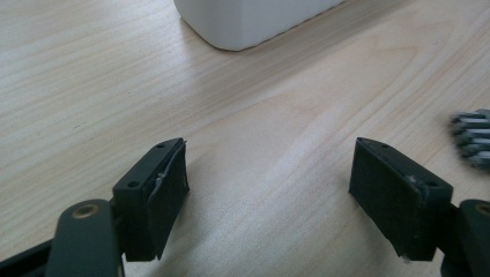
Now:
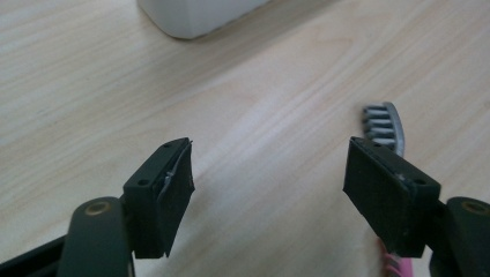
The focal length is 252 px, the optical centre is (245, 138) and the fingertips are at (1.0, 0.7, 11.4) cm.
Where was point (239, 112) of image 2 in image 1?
[300, 125]
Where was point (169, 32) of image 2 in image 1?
[215, 44]
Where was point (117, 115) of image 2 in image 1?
[160, 130]
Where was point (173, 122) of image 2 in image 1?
[225, 137]
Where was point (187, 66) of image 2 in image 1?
[236, 78]
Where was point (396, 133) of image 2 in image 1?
out of view
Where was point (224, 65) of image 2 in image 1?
[277, 76]
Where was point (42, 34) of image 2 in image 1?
[84, 51]
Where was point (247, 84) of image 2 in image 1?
[306, 96]
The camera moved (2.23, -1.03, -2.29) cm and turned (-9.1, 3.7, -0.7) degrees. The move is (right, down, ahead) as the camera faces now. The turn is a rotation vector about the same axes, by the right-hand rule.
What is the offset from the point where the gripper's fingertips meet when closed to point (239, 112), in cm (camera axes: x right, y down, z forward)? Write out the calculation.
In image 1: (300, 125)
Lens distortion: small
With the camera's turn undone = (300, 125) rotated by (9.1, -3.7, 0.7) degrees = (284, 85)
Shift in x = 284 - 239 = 45 px
Pixels from centre = 284 - 245 = 39 px
Depth = (focal length * move right - pixels from centre * move ahead) / shift = (252 * 2.23 - 39 * (-2.29)) / 45 = (561.96 - (-89.31)) / 45 = 651.27 / 45 = 14.5 cm
Right of the camera = (x - centre x) * depth / focal length = (239 - 245) * 14.5 / 252 = -0.3 cm
Down from the camera = (y - centre y) * depth / focal length = (112 - 138) * 14.5 / 252 = -1.5 cm
From the fingertips = (right, down, depth) - fingertips = (-0.3, -1.5, 14.5) - (1.0, 0.7, 11.4) = (-1.3, -2.2, 3.1) cm
Would closing now pinch that exact spot? no
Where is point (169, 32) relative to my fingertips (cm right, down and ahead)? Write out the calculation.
In image 1: (215, 44)
Lens distortion: small
With the camera's turn undone = (215, 44) rotated by (9.1, -3.7, 0.7) degrees = (197, -7)
Shift in y = -7 - 32 = -39 px
Pixels from centre = -7 - 138 = -145 px
Depth = (focal length * move down - pixels from centre * move ahead) / shift = (252 * (-1.03) - (-145) * (-2.29)) / (-39) = (-259.56 - 332.05) / (-39) = -591.61 / (-39) = 15.2 cm
Right of the camera = (x - centre x) * depth / focal length = (169 - 245) * 15.2 / 252 = -4.6 cm
Down from the camera = (y - centre y) * depth / focal length = (32 - 138) * 15.2 / 252 = -6.4 cm
From the fingertips = (right, down, depth) - fingertips = (-4.6, -6.4, 15.2) - (1.0, 0.7, 11.4) = (-5.6, -7.1, 3.8) cm
Would closing now pinch that exact spot? no
